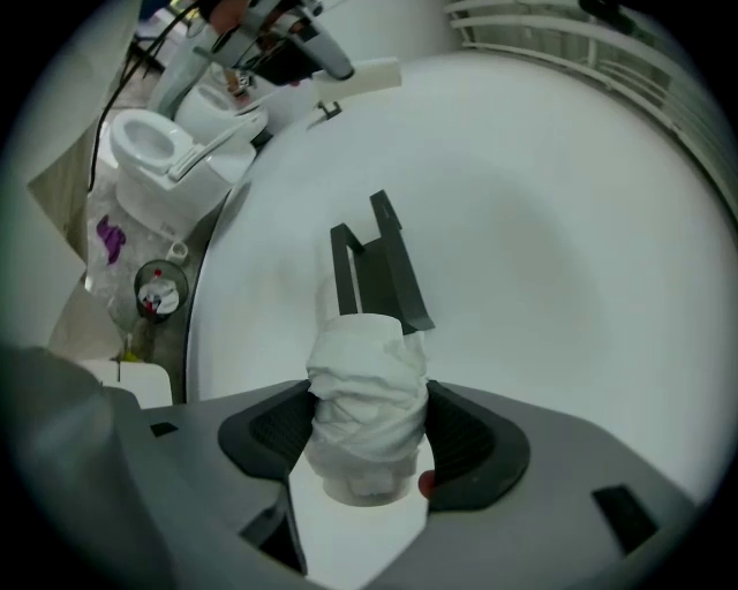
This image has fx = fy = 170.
What is the depth value of the point at pixel x=366, y=386 (centimeters)?
7.1
Distance from camera to the point at x=300, y=417: does it exceed 10 cm? (Y/N)
N.
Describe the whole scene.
A gripper with dark pads is holding a white paper roll close to a dark holder on a smooth white surface. On the left there are white toilets, a bin with rubbish in it and a purple item on the floor. Another gripper-like device can be seen near the top, and white rails curve along the upper right.
Between the point at x=400, y=224 and the point at x=290, y=166, what's closest to the camera?
point at x=400, y=224
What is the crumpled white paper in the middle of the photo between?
The two gripper jaws
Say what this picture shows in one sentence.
A gripper holds a roll loosely wrapped in white paper in front of a dark holder on a white surface, with a toilet off to the left.
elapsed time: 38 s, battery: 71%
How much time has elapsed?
38 seconds have elapsed.
How far back from the lens is the point at x=360, y=211 (centimeters)?
33.2
